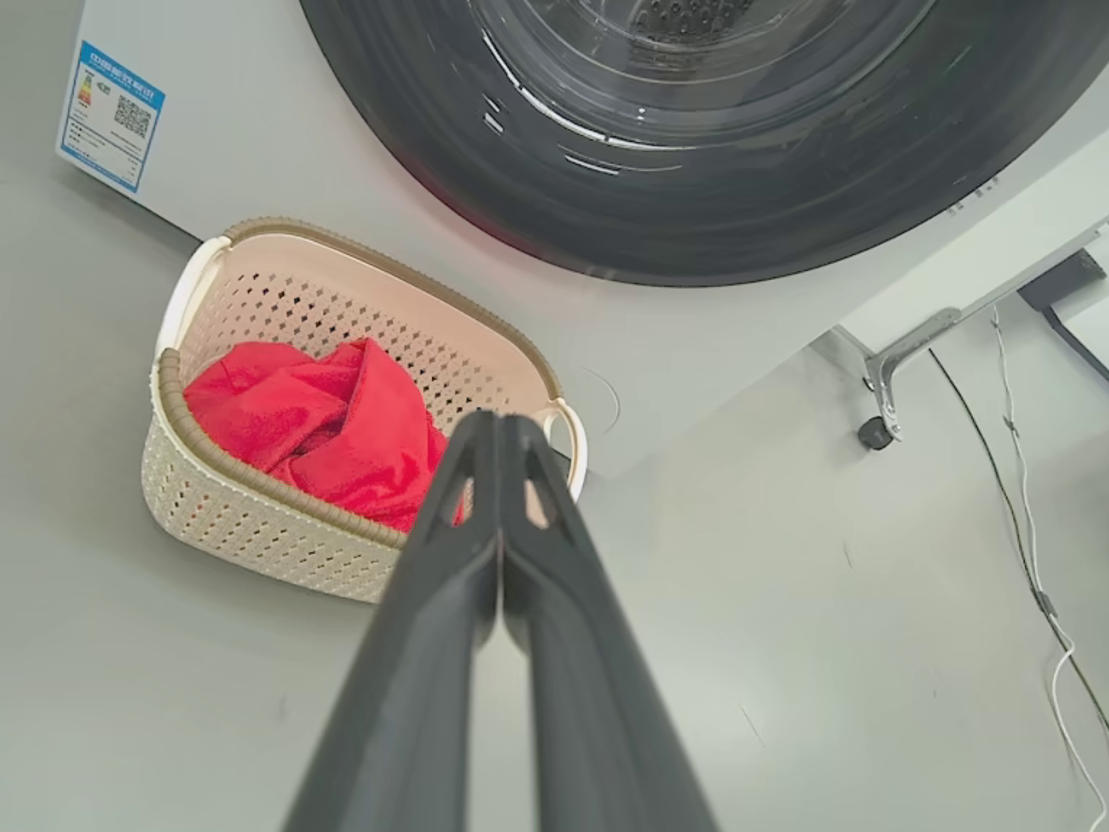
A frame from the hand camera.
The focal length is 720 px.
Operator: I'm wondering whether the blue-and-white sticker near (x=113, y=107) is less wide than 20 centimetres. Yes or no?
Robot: Yes.
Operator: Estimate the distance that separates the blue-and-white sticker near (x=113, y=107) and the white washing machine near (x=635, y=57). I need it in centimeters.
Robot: 37.0 centimetres.
